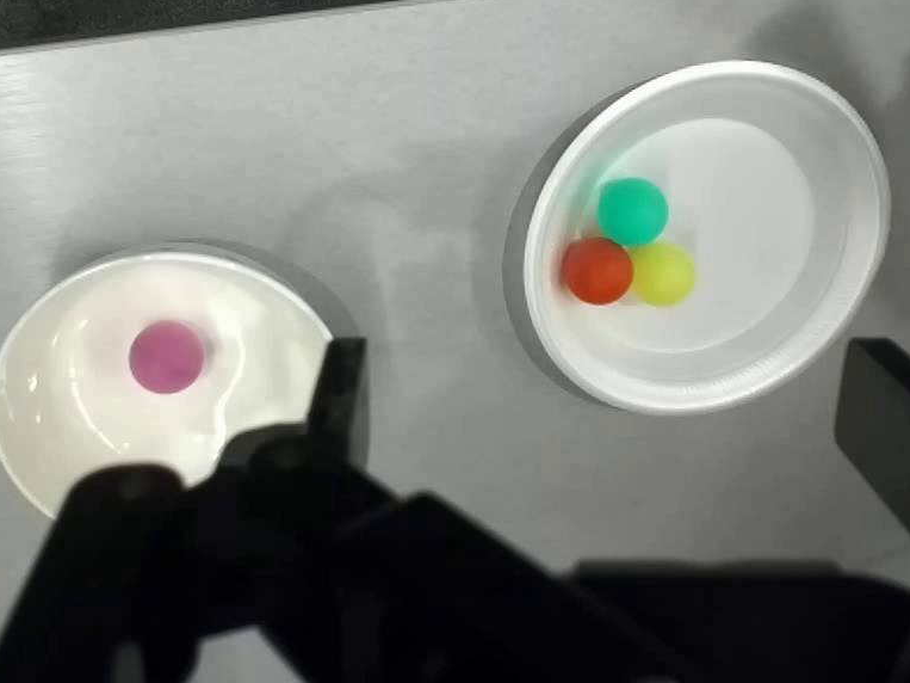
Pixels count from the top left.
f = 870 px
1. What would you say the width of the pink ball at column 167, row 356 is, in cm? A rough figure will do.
Roughly 4 cm.
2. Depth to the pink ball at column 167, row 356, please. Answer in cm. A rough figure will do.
47 cm from the camera.
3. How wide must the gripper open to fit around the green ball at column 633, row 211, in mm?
Around 40 mm across.
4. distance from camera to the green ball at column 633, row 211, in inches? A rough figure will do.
Around 19 in.
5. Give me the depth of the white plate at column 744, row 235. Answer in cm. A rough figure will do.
Roughly 54 cm from the viewpoint.
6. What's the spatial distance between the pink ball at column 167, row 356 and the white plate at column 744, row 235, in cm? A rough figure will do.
Roughly 35 cm.
